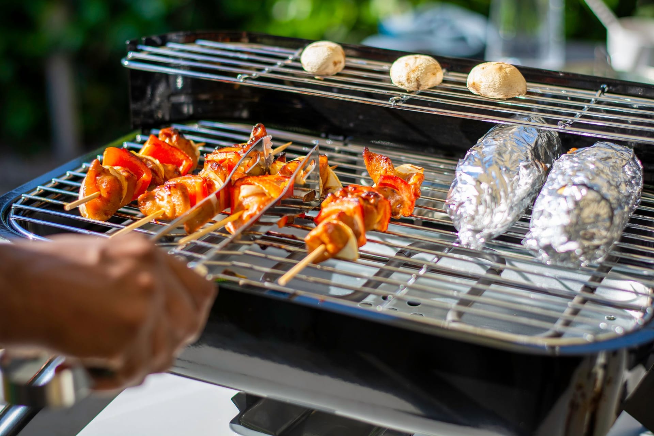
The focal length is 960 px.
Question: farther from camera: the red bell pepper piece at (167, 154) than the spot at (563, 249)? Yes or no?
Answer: yes

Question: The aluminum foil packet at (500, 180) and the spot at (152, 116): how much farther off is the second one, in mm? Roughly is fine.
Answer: 189

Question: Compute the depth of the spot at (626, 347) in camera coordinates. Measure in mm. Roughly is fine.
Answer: 562

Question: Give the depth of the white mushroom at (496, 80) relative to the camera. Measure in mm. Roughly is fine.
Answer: 760

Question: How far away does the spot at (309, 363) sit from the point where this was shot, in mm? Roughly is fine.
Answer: 603

